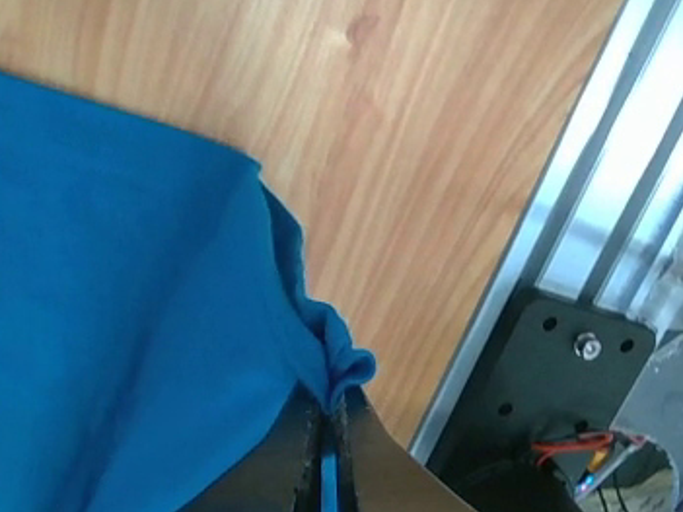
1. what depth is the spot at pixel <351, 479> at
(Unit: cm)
Approx. 9 cm.
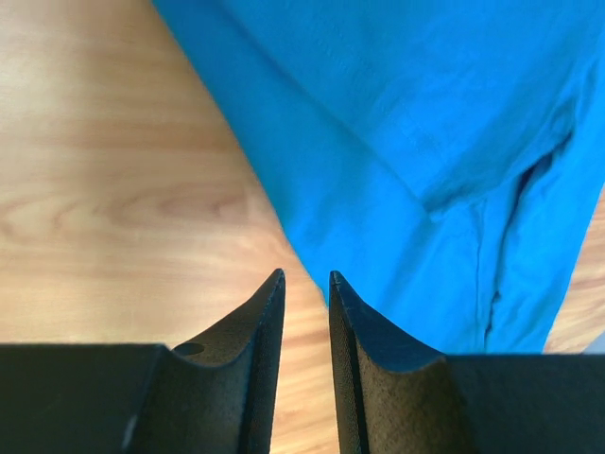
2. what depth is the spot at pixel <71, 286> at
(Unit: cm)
Approx. 15 cm.
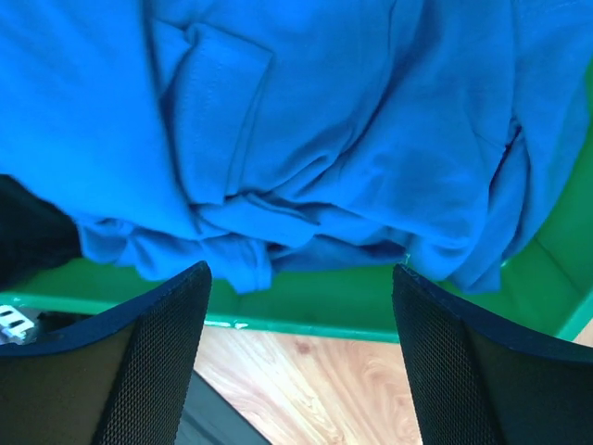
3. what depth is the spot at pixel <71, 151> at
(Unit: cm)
Approx. 15 cm.
